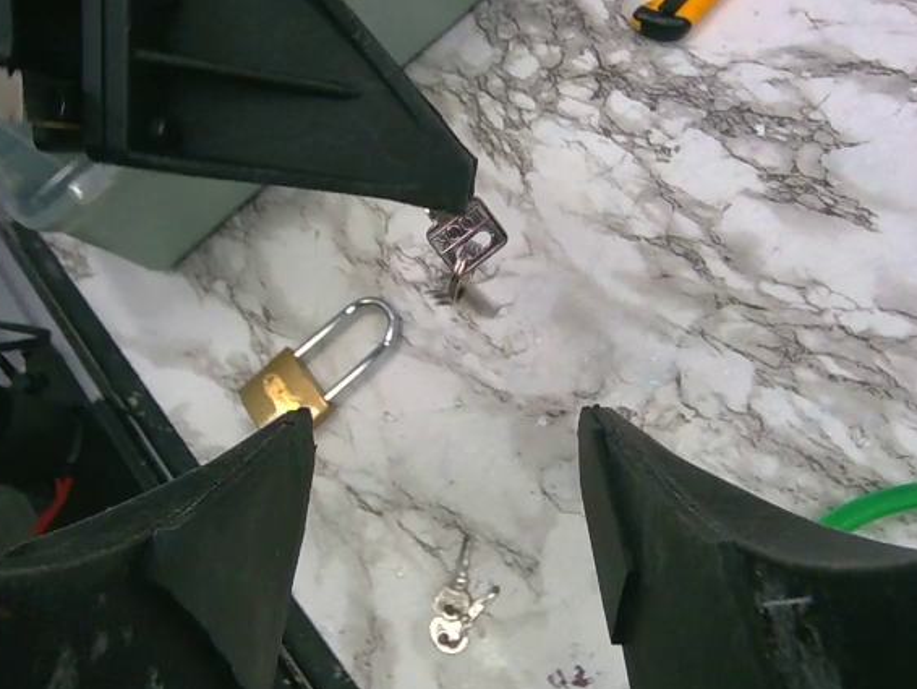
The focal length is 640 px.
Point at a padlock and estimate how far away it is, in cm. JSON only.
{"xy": [282, 388], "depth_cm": 40.8}
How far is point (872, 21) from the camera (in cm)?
39.0
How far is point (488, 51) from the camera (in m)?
0.476
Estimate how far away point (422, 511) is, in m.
0.368
